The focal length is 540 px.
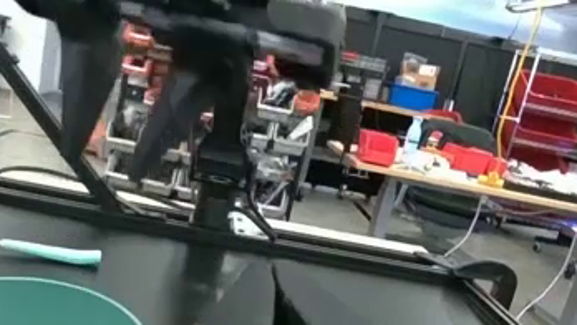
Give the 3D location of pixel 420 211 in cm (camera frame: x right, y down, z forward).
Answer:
(65.5, 25.2, 283.7)

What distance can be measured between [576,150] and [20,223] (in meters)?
3.754

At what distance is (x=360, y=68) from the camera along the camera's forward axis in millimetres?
2454

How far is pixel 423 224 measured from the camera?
2.896 metres

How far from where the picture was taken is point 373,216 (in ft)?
8.627

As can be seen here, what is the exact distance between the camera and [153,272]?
1.836 ft

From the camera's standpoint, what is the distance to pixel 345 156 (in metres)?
2.233

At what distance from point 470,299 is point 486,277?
0.169 feet

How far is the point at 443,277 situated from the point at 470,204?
6.971ft

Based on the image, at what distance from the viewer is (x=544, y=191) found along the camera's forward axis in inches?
94.50

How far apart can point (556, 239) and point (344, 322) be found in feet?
14.289

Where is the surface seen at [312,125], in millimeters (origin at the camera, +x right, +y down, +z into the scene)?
(82, -137, 2056)

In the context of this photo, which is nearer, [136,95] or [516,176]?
[136,95]

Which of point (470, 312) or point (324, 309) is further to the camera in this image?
point (470, 312)

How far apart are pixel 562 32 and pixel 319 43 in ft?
16.781

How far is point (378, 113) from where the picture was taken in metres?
3.488

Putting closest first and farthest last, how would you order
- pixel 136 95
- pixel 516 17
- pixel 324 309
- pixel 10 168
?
1. pixel 324 309
2. pixel 10 168
3. pixel 136 95
4. pixel 516 17

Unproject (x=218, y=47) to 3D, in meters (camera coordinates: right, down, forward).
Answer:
(-0.034, -0.054, 0.253)

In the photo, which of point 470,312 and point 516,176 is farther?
point 516,176

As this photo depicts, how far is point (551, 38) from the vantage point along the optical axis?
4.770 metres

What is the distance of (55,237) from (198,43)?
1.382 ft

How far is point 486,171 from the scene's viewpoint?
2.406 m

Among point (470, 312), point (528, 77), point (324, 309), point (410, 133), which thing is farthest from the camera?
point (528, 77)
